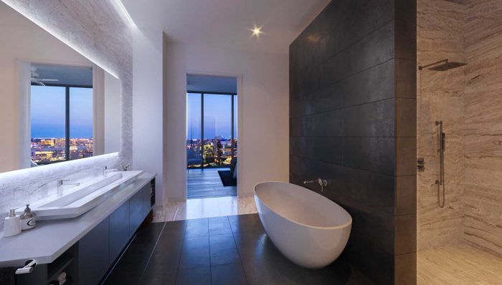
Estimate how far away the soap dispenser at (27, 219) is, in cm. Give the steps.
Edges: (26, 204), (29, 229)
True span: about 15.8 cm
Span in pixels = sqrt((29 - 26)^2 + (229 - 204)^2) = 25 px
Focal length: about 190 px
Distance from the camera = focal length * true span / span in pixels = 190 * 15.8 / 25 = 120.1 cm
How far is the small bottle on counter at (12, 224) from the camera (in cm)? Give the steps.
Edges: (11, 209), (11, 236)
True span: about 16.1 cm
Span in pixels = 236 - 209 = 27 px
Distance from the camera = focal length * true span / span in pixels = 190 * 16.1 / 27 = 113.3 cm
